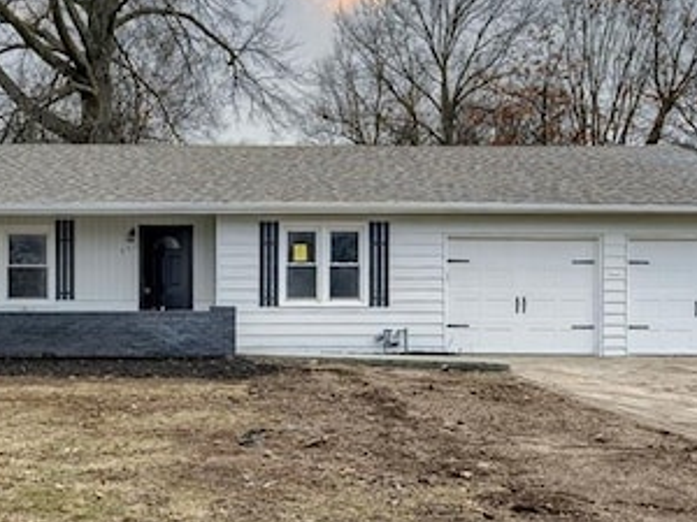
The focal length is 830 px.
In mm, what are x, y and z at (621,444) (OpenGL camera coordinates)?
(2336, -1627, -7853)

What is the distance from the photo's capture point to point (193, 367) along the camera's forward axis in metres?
12.1

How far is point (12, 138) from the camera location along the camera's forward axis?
23.1 m

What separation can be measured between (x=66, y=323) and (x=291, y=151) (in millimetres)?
6336

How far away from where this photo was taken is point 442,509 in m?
5.44

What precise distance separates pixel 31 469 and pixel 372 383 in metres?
6.04

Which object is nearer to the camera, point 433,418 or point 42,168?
point 433,418

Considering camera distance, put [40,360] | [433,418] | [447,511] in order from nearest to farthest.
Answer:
[447,511] → [433,418] → [40,360]

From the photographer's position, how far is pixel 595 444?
25.7 feet

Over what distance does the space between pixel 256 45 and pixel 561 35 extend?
11.7 m

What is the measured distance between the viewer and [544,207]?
1435cm

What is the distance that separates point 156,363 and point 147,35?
1574 cm

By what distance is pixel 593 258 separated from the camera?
15.0 meters

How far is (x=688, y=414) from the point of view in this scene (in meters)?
9.72

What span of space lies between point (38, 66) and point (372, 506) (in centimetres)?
2367

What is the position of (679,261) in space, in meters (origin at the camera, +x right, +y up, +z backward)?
(5.39, -0.03, -15.26)

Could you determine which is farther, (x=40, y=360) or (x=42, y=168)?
(x=42, y=168)

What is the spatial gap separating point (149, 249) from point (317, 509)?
380 inches

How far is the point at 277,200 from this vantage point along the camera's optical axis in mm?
13581

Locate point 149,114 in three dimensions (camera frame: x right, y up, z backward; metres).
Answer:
(-6.31, 4.65, -25.98)

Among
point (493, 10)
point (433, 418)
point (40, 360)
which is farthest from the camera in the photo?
point (493, 10)

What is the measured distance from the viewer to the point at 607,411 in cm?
962

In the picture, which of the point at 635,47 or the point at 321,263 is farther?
the point at 635,47
